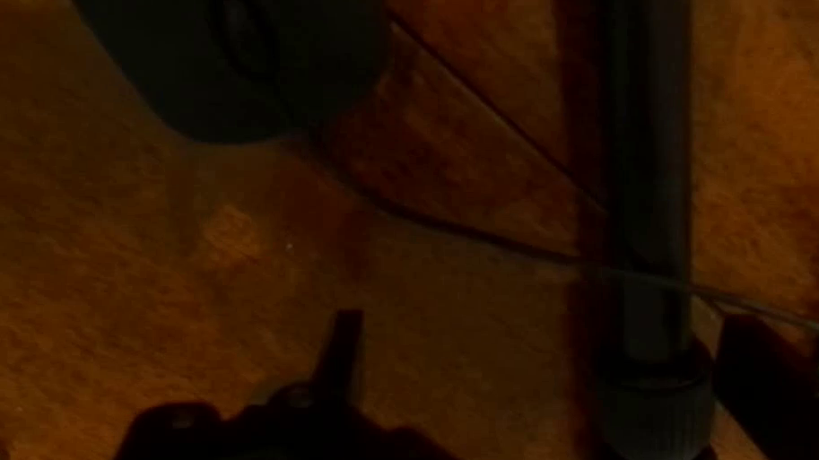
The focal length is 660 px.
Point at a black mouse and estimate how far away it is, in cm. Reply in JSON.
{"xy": [239, 24], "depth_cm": 12.8}
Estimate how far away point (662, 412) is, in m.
0.182
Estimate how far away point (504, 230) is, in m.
0.179
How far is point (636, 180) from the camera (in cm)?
16.5
